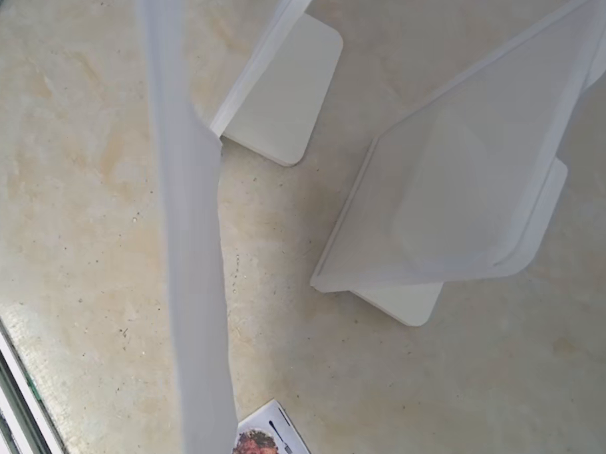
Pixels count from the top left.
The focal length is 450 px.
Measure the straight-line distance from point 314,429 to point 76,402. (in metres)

Straight line: 0.215 metres.

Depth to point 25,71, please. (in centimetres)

It's 43.6 centimetres away.

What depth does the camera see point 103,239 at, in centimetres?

Looks like 40.4 centimetres.

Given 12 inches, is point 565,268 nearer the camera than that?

no

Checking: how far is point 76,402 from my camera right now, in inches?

Estimated at 14.2 inches.

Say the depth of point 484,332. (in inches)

Close to 17.3 inches.

